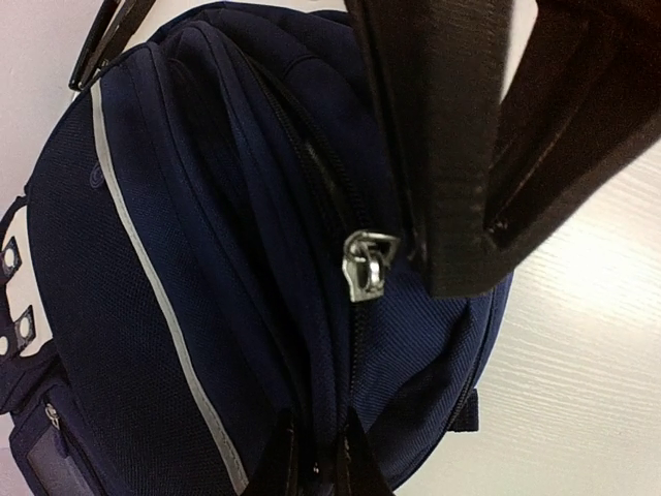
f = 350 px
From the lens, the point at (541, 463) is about 0.158 meters away.
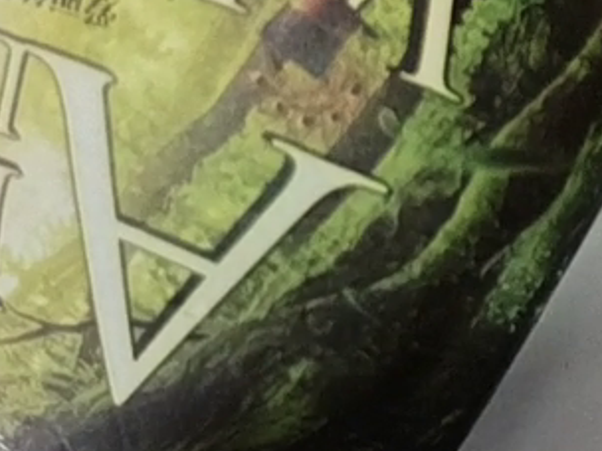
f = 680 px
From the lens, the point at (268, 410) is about 0.066 meters away.
